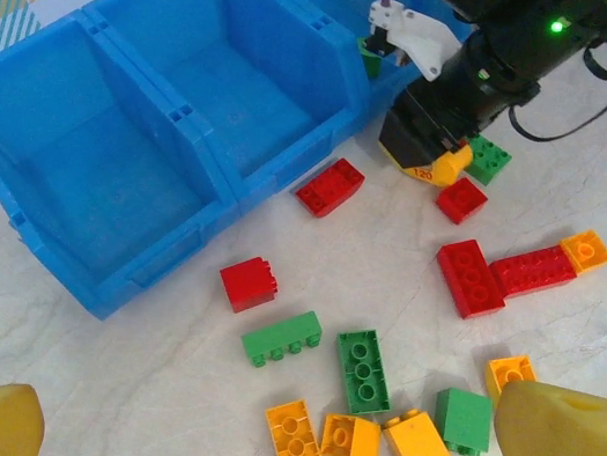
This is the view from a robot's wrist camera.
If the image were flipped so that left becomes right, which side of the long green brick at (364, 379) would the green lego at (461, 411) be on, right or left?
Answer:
left
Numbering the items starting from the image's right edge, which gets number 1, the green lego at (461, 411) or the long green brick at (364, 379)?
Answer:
the green lego
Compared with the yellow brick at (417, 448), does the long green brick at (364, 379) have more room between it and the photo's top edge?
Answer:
no
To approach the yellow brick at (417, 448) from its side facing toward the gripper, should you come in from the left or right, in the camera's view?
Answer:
left
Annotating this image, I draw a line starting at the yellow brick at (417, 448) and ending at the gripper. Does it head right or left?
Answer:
left
